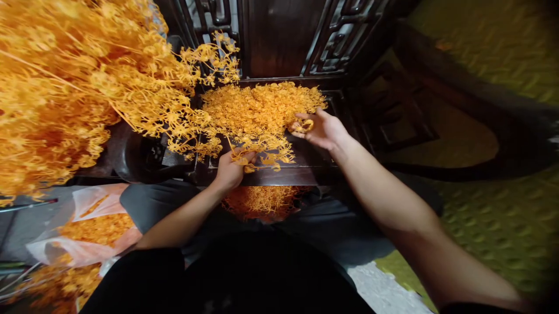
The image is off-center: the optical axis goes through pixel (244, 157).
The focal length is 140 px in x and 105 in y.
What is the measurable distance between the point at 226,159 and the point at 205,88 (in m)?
0.452

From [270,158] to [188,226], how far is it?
9.75 inches

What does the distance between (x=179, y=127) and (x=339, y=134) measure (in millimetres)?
311

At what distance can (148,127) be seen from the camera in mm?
186

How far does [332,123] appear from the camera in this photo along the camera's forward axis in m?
0.300

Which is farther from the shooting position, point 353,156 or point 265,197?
point 265,197

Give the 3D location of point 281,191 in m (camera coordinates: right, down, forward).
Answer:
(0.153, 0.189, 0.565)

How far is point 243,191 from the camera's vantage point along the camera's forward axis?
58.2 centimetres

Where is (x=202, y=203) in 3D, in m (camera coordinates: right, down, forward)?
(-0.084, 0.122, 0.275)

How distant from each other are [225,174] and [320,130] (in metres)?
0.260

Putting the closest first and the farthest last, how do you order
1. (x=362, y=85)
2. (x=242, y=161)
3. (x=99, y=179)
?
(x=242, y=161) → (x=362, y=85) → (x=99, y=179)

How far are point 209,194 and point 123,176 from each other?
0.148 metres

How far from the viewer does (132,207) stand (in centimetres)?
32.5

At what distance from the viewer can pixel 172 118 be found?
18.6cm

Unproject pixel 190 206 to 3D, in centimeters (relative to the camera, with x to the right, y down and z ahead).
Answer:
(-10.8, 13.1, 27.5)

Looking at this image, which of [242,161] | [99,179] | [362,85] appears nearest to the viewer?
[242,161]

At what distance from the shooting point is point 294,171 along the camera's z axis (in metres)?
0.428

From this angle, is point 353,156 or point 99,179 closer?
point 353,156

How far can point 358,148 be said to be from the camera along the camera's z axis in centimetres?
27.8

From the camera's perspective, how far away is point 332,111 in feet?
1.730

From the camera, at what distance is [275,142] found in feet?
0.990

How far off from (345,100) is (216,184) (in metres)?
0.609

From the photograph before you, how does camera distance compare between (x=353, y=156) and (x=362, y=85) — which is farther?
(x=362, y=85)
